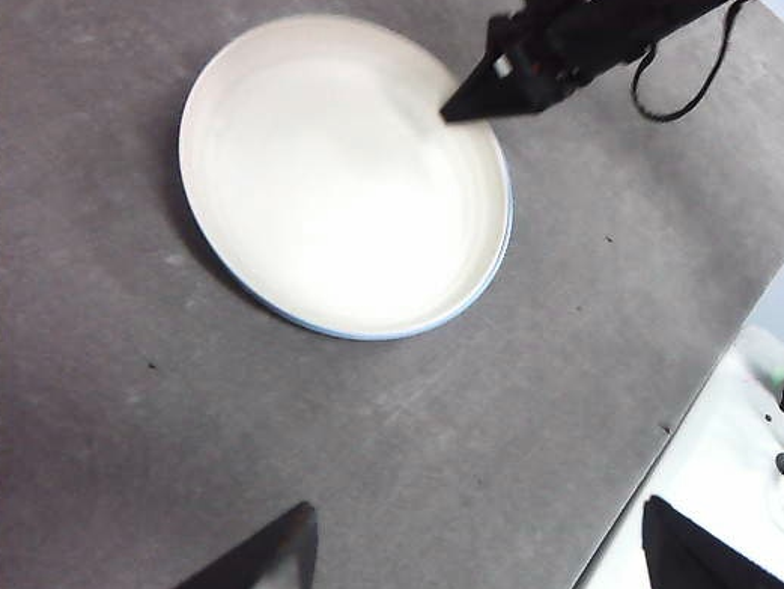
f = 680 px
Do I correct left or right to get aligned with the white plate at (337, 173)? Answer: left
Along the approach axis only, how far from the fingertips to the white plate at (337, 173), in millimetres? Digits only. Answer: 380
